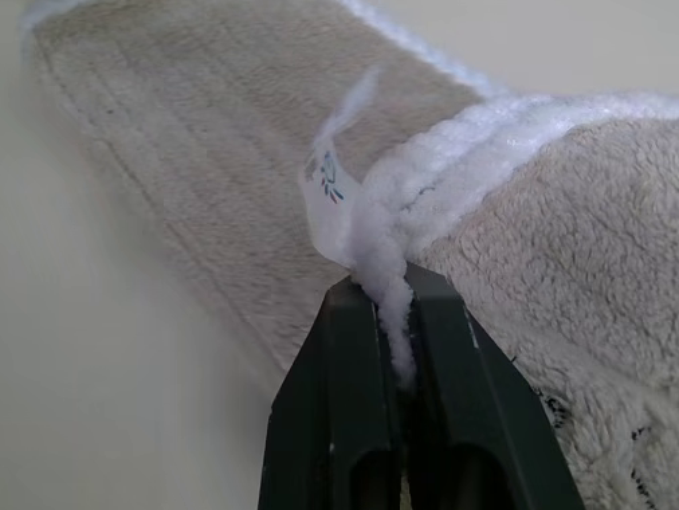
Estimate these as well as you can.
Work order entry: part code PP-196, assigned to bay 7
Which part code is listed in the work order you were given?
The part code listed is PP-196.
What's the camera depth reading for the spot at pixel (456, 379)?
6.3 cm
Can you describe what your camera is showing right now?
Dark gripper fingers are pinching the white edging of a fuzzy grey-beige cloth that has a small printed tag, with a plain pale surface around it.
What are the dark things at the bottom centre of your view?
They are the two fingers of the gripper.
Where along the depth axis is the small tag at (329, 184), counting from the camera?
10.1 cm
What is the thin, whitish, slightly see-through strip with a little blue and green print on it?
It looks like a fabric label or tag attached to the cloth.
